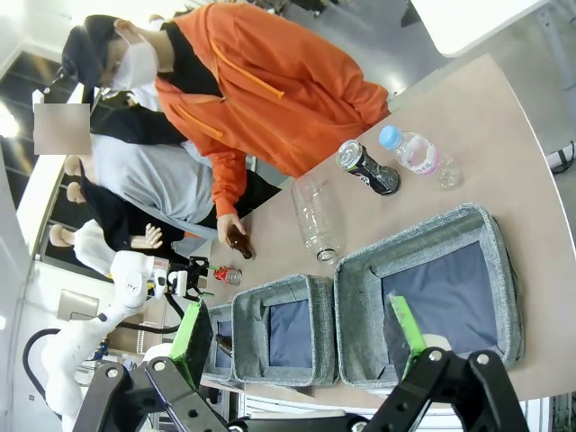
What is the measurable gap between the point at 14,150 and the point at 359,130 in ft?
17.70

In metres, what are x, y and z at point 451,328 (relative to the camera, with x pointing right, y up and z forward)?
(0.251, -0.163, 0.444)

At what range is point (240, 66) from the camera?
644mm

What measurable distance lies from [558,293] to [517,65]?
145.5 cm

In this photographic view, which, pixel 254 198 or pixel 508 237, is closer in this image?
pixel 508 237

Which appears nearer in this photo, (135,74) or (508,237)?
(508,237)

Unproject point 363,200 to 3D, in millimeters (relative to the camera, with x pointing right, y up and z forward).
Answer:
(158, 48, 683)

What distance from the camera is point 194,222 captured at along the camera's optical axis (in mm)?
1326

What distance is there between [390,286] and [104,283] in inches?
220.56

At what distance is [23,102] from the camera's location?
3.77m

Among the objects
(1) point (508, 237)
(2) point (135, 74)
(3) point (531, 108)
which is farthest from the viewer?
(3) point (531, 108)

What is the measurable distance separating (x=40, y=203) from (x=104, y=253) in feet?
11.10

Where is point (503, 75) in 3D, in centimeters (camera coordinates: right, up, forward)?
(39.1, 26.8, 46.1)

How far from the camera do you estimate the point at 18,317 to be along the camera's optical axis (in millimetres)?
3611

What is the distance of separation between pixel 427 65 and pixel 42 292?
18.635 feet

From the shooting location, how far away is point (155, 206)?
48.91 inches

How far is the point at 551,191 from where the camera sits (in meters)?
0.36

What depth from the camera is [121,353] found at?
7.323 ft

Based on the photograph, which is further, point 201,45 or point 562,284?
point 201,45

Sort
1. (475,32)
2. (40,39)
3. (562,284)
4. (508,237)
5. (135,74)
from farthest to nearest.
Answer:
1. (40,39)
2. (135,74)
3. (475,32)
4. (508,237)
5. (562,284)

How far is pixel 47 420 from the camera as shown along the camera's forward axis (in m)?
3.26

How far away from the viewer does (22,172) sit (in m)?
3.90

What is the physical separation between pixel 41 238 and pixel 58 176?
1081 mm
